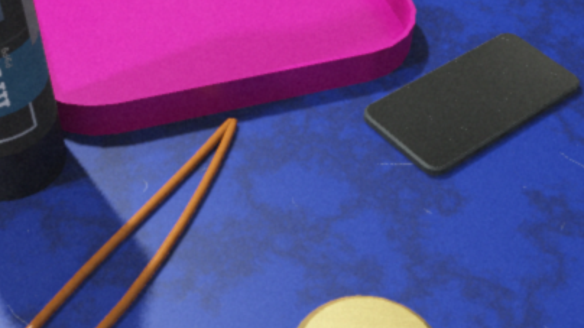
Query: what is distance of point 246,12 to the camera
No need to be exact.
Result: 0.68 metres
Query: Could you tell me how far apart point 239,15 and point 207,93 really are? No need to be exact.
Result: 0.12 metres
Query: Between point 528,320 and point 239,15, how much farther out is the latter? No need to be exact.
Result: 0.18 metres
